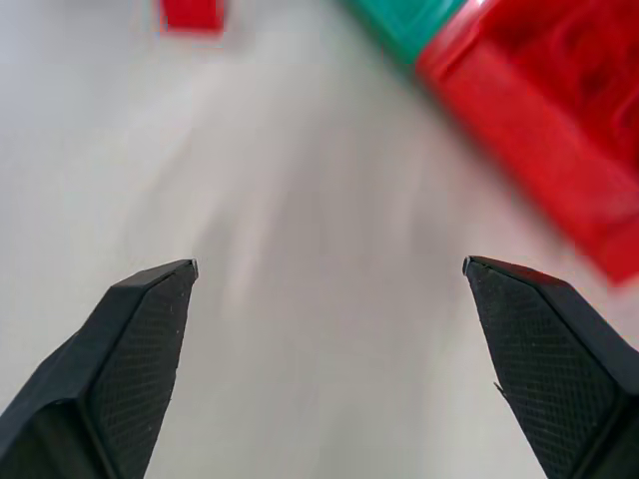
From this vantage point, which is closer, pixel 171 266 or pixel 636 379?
pixel 636 379

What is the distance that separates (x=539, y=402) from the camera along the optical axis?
0.072 meters

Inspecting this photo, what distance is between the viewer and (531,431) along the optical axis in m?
0.073

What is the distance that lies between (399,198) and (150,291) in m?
0.136

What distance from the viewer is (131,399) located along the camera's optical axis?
0.066 meters

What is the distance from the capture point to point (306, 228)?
0.581 feet

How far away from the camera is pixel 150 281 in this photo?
78 millimetres

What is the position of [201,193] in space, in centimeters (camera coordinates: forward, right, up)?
(18.2, -5.2, 2.1)

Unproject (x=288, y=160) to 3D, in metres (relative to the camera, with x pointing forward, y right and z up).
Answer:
(0.192, -0.013, 0.038)

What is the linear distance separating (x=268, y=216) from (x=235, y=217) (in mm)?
15

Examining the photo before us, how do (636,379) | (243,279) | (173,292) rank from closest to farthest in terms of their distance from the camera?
(636,379)
(173,292)
(243,279)

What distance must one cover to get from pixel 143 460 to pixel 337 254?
11.4 cm

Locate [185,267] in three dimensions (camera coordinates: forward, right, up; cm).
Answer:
(9.6, -3.1, -0.7)

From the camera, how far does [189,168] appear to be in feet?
0.615

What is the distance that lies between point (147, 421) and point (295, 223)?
116 millimetres

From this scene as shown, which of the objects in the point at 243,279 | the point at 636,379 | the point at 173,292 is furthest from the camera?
the point at 243,279

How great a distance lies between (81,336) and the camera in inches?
2.50

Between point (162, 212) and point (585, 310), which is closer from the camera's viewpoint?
point (585, 310)

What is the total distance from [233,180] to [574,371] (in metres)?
0.155

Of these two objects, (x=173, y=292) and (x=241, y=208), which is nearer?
(x=173, y=292)

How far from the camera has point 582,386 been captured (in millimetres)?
62

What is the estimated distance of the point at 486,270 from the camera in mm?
93
